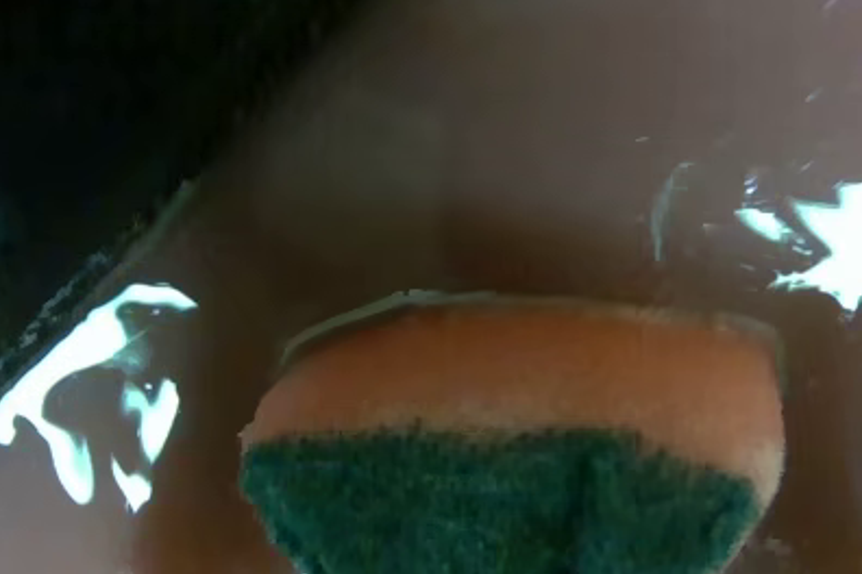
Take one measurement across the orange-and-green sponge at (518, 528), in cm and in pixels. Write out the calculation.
True size ≈ 5.3 cm
Opposite edges: (266, 528), (754, 528)
Size in the image = 754 − 266 = 488 px
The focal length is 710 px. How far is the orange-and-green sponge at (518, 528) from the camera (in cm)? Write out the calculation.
Depth = focal length × true size ÷ size in the image = 710 × 5.3 ÷ 488 = 7.7 cm
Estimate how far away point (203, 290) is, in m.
0.08
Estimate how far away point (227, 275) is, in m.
0.08
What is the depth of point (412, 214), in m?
0.08
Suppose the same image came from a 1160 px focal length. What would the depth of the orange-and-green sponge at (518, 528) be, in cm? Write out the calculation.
Depth = focal length × true size ÷ size in the image = 1160 × 5.3 ÷ 488 = 12.6 cm
